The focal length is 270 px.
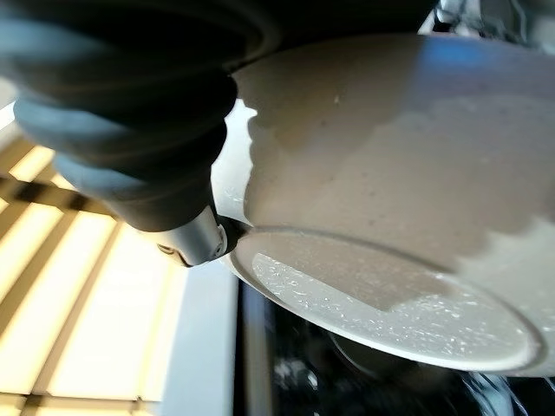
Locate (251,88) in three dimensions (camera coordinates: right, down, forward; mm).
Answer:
(-4, -42, 86)

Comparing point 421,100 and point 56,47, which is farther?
point 421,100

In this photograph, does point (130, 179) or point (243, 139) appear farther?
point (243, 139)

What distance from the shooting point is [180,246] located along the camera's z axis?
0.101 meters

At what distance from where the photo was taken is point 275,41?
6.1 cm

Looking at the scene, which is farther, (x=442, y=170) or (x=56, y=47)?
(x=442, y=170)

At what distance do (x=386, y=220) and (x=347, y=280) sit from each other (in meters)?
0.046

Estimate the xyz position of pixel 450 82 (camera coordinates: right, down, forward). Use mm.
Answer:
(45, -34, 67)

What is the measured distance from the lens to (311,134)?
3.29 inches

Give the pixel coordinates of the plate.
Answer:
[390,251]

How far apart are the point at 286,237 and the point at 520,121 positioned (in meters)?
0.073

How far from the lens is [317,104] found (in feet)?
0.264

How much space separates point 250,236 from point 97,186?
0.216 feet

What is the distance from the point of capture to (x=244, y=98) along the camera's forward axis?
0.089 metres

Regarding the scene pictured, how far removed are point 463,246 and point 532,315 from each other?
3.4 cm

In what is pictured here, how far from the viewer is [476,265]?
77 millimetres

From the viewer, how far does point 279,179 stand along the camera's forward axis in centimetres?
9.4

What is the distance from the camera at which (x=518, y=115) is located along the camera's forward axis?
0.065 meters
